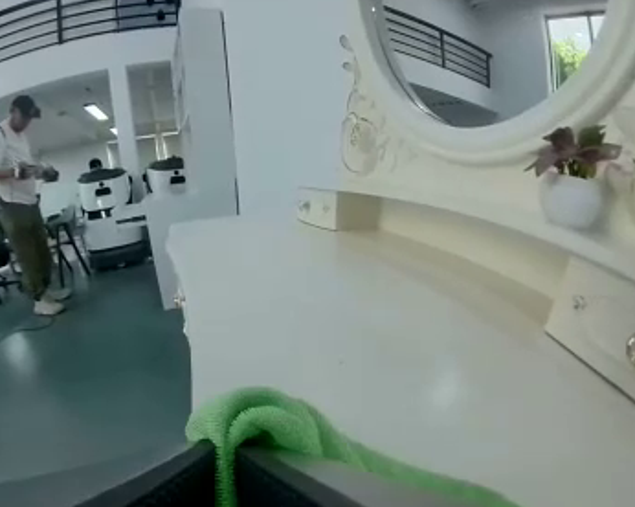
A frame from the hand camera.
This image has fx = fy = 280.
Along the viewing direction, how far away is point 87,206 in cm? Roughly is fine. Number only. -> 219
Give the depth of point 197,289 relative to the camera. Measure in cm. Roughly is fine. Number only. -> 29
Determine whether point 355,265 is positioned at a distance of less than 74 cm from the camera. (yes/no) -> Yes.
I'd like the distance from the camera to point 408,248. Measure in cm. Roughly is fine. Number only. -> 47
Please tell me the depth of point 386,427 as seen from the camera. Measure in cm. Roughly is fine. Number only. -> 14
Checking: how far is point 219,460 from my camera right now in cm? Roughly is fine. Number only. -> 8
